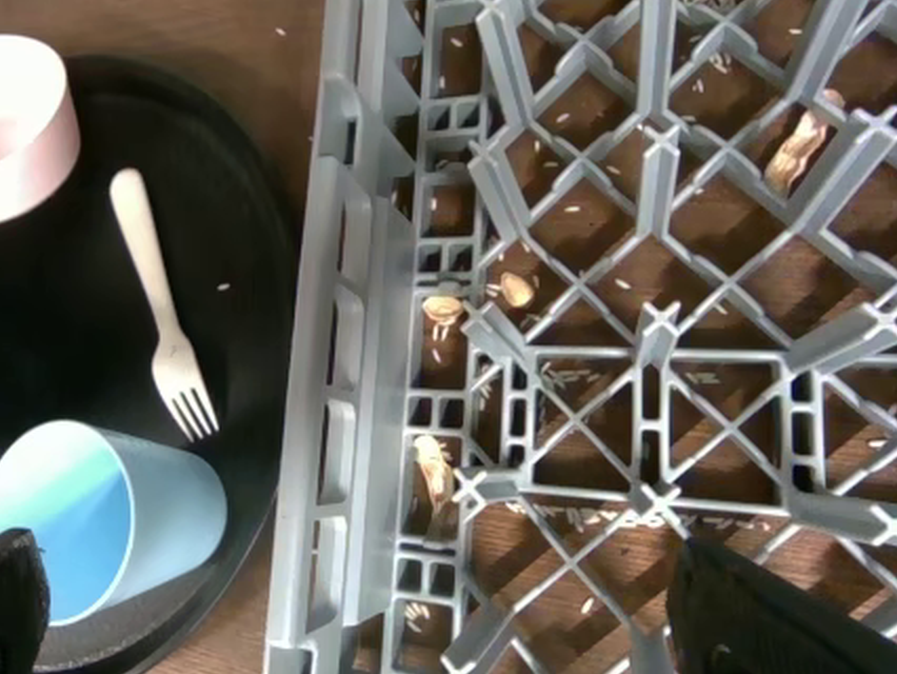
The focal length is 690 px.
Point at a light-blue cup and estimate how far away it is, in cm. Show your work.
Position in the image: (66, 481)
Edges: (61, 423), (137, 592)
Span in the image = sqrt((137 - 61)^2 + (592 - 423)^2) = 185 px
True span ≈ 7.3 cm
Depth = focal length * true span / span in the image = 690 * 7.3 / 185 = 27.2 cm
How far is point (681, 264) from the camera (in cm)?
27.5
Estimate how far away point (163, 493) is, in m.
0.274
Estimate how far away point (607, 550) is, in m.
0.269
